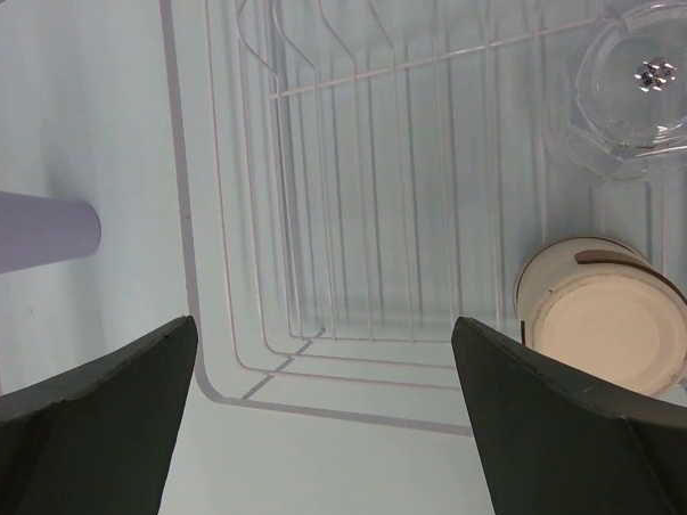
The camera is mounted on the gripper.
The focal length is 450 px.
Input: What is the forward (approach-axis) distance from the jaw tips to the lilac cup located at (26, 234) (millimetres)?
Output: Approximately 210 millimetres.
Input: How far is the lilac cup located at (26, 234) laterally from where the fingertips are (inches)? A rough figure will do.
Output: It's 11 inches left.
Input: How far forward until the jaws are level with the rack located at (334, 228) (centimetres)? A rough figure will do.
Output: Something like 17 centimetres.
